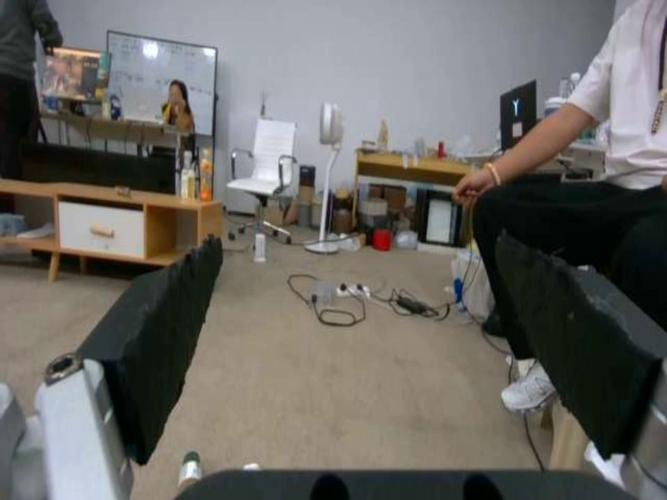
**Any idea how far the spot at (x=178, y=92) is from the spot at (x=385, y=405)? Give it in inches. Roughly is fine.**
About 129 inches.

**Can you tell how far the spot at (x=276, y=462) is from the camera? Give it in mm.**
878 millimeters, roughly.

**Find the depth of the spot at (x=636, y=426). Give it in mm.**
Estimated at 73 millimeters.

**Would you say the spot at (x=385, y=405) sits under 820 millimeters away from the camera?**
no

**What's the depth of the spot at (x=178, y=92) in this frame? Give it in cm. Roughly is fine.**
About 340 centimeters.

